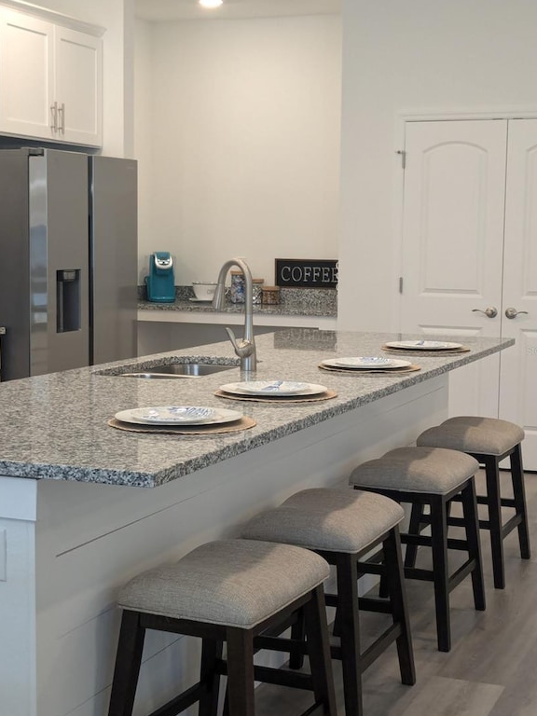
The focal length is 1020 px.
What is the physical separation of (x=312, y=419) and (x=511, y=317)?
3.57m

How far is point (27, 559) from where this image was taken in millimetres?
1923

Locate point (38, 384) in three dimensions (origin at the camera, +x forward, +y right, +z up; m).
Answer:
(2.87, -0.65, -0.07)

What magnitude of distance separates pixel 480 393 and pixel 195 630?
13.2 ft

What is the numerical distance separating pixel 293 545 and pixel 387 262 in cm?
370

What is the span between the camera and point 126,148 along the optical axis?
5.54 meters

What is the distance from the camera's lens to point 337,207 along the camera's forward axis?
6.50m

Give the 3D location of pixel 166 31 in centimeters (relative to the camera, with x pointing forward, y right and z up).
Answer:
(677, -68, 218)

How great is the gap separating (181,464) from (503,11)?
4.47 m

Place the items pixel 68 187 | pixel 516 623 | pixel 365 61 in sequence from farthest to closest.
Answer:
pixel 365 61 > pixel 68 187 > pixel 516 623

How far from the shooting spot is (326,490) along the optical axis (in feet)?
9.47

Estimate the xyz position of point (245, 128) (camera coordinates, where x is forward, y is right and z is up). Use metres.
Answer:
(6.67, -0.15, 1.51)

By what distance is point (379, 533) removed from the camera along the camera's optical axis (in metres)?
2.66

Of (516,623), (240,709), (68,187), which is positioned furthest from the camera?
(68,187)

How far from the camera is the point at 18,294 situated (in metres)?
4.77

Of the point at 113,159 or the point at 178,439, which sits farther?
the point at 113,159

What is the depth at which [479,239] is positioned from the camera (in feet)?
18.8

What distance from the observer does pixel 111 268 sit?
5.24 metres

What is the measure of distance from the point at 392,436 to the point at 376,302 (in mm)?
2061

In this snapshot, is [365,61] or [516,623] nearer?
[516,623]

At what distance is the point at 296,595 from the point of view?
214 centimetres

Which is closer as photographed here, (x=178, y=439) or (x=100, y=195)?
(x=178, y=439)

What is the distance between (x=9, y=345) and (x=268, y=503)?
7.44ft
